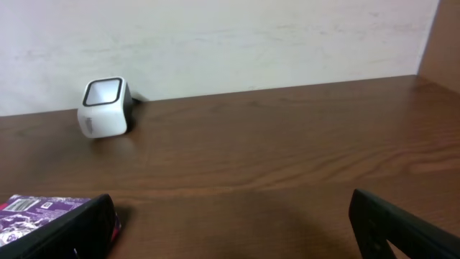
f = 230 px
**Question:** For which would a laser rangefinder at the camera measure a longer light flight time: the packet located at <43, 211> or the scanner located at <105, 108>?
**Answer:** The scanner

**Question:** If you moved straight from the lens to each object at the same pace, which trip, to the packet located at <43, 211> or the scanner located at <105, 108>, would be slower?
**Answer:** The scanner

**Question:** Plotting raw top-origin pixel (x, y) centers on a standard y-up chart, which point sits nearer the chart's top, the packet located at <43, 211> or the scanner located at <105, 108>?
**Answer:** The packet

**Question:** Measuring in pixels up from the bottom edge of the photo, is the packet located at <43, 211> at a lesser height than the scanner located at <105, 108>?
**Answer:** Yes

